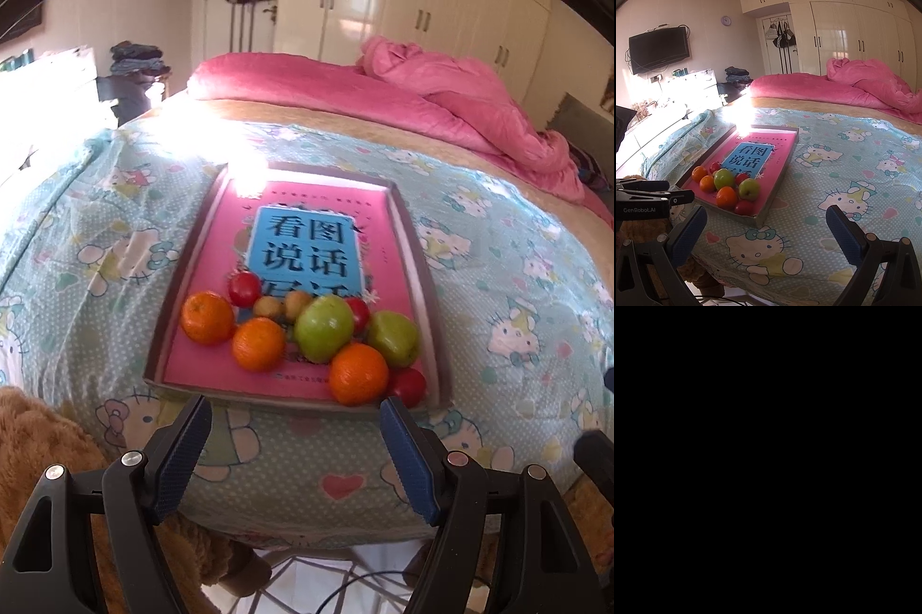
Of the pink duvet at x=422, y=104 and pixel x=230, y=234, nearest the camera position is pixel x=230, y=234.
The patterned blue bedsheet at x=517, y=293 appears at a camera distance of 33 centimetres.
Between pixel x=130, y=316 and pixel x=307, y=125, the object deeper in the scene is pixel x=307, y=125.
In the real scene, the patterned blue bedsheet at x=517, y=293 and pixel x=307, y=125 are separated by 51 centimetres, point to point.
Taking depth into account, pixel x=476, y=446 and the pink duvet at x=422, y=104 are 87 centimetres apart.
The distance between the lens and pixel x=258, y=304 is 23 centimetres.
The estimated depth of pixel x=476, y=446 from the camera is 20 centimetres.
